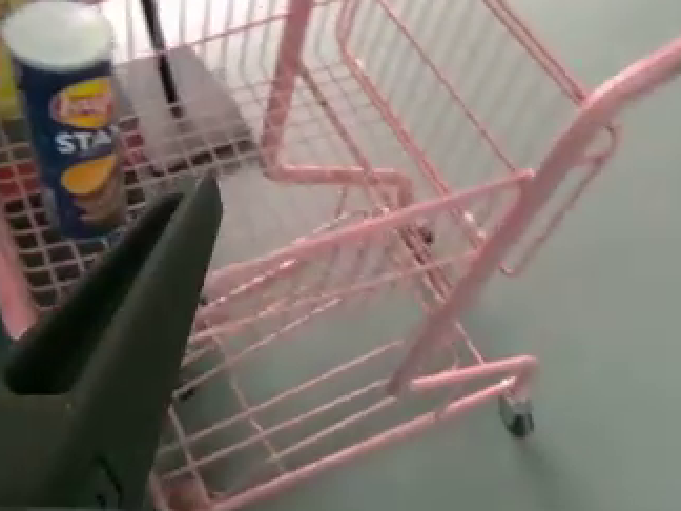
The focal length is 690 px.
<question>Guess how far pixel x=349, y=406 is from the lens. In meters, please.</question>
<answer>1.142 meters</answer>
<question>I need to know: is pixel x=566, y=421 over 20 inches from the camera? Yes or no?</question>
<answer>yes</answer>
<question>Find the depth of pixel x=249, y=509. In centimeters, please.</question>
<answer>110.4 centimeters</answer>
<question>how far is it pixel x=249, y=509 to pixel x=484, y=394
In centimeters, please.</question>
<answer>40.0 centimeters</answer>
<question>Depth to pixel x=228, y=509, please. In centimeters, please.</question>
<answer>104.2 centimeters</answer>
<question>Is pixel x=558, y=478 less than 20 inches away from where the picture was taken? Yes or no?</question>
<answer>no</answer>
